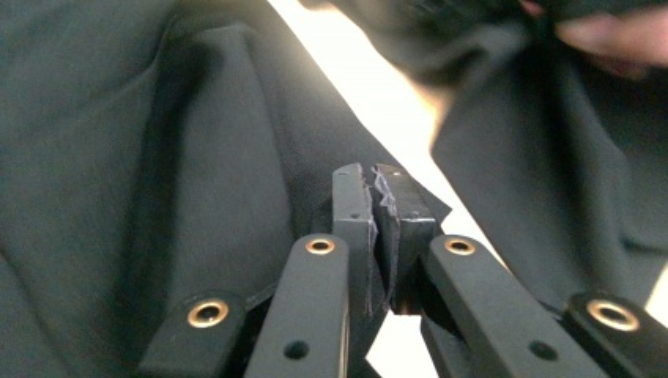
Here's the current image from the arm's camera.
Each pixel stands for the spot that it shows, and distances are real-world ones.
distance from the point at (361, 38) to the point at (508, 35)? roughly 5.9 cm
Estimate the distance that separates the point at (393, 62) and the point at (615, 274). roughly 13.3 cm
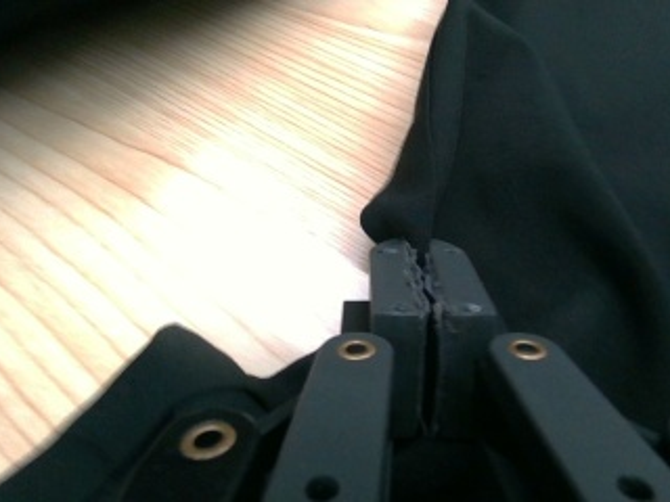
distance from the point at (273, 174) to the point at (486, 310)? roughly 8.5 cm
Estimate the distance that separates the point at (147, 84) and the point at (202, 51). roughly 2.3 cm
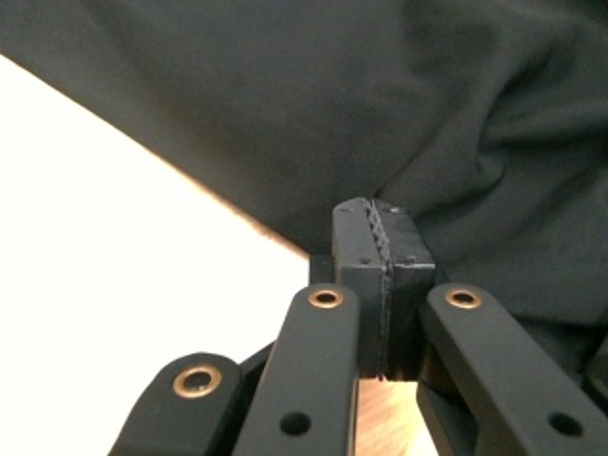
distance from the point at (168, 29) to the point at (441, 217)? roughly 10.7 cm
Estimate the distance that separates the point at (63, 244) and the point at (276, 65). roughly 8.7 cm
